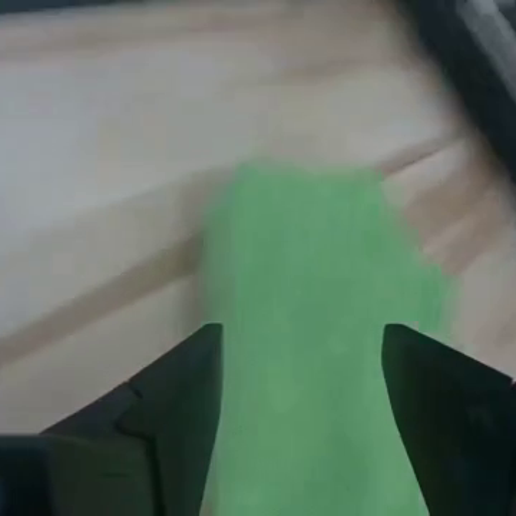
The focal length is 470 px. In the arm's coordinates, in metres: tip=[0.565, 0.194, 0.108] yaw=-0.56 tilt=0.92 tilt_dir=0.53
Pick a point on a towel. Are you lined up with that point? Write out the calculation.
Towel: at (317, 316)
Spot straight below the gripper: (146, 397)
Offset right in the picture: about 0.084 m
Offset up in the picture: about 0.047 m
Picture right, in the arm's axes = (cos(yaw), sin(yaw)) = (cos(-0.56), sin(-0.56)) = (0.847, -0.531)
Picture up, in the arm's axes = (-sin(yaw), cos(yaw)) = (0.531, 0.847)
Move = offset right * picture right + offset up * picture up = 0.084 * (0.847, -0.531) + 0.047 * (0.531, 0.847) = (0.096, -0.005) m
Goal = tip + move = (0.565, 0.194) + (0.096, -0.005) = (0.661, 0.189) m
Distance to move = sqrt(0.096^2 + (-0.005)^2) = 0.096 m
Lined up (within 0.02 m)? 0.096 >= 0.02, so no
